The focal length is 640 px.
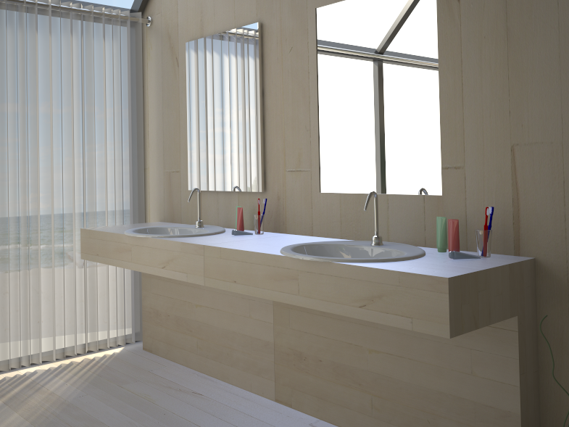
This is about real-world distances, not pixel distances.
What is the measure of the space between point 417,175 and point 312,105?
0.66m

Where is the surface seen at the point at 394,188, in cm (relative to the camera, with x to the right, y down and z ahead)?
(46, -11, 269)

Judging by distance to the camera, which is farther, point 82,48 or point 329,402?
point 82,48

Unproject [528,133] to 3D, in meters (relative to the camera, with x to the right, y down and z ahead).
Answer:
(0.85, -0.28, 2.26)

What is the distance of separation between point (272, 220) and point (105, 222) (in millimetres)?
1174

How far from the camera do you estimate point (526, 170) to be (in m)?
2.27

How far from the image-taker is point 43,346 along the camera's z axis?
12.1 ft

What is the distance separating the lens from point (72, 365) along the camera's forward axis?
370 centimetres

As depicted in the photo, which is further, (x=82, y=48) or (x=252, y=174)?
(x=82, y=48)

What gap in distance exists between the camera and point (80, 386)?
336 cm

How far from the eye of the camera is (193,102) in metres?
3.66

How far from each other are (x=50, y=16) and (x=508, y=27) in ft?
8.26

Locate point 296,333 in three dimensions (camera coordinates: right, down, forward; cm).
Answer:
(5, 54, 299)

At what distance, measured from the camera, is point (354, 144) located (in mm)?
2832

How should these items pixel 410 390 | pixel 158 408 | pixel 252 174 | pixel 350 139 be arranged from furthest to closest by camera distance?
1. pixel 252 174
2. pixel 158 408
3. pixel 350 139
4. pixel 410 390

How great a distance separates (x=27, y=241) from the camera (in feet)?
11.6

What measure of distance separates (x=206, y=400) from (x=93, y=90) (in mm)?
1884

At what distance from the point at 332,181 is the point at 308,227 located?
10.6 inches

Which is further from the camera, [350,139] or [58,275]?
[58,275]

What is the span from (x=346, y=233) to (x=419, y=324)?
3.08 feet

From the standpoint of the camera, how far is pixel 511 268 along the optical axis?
7.12 ft

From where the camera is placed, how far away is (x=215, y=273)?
2744 mm

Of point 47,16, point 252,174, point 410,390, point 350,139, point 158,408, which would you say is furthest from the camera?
point 47,16
